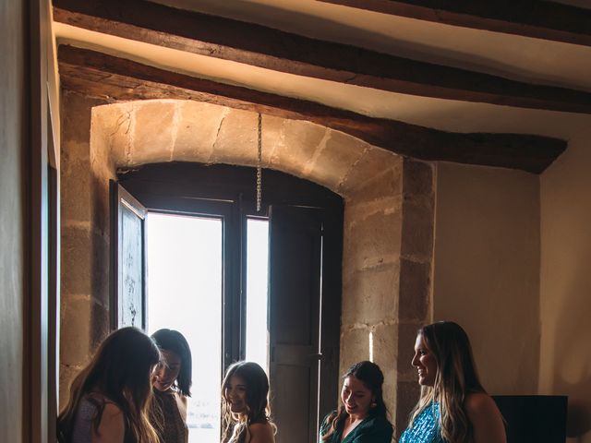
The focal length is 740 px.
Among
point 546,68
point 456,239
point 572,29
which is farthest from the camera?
point 456,239

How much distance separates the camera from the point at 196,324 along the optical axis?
382cm

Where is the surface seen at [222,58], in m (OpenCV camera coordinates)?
(-0.25, -0.55, 2.50)

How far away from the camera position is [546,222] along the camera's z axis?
3561 mm

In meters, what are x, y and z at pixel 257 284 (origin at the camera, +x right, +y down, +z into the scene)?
(-0.20, 0.33, 3.89)

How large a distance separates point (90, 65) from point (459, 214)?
1.78 meters

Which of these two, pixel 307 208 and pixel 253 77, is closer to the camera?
pixel 253 77

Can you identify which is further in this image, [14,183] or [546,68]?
[546,68]

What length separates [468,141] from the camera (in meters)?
3.34

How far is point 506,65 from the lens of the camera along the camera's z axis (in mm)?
2711

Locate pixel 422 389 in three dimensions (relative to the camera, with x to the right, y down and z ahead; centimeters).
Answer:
(44, 59, 258)

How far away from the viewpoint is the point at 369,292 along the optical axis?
11.8ft

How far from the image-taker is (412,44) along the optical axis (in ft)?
8.44

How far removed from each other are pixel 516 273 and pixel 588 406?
27.1 inches

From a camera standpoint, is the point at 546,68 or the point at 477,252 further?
the point at 477,252

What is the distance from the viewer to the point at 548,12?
2205 millimetres

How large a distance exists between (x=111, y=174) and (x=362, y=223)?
4.09ft

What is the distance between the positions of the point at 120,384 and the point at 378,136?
177cm

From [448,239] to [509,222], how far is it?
0.34 metres

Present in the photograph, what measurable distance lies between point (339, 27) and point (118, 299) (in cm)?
142

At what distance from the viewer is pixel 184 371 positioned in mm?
2607

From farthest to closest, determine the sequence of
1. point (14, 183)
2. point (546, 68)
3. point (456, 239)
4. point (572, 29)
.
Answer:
point (456, 239), point (546, 68), point (572, 29), point (14, 183)

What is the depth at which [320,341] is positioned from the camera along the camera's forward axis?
386cm
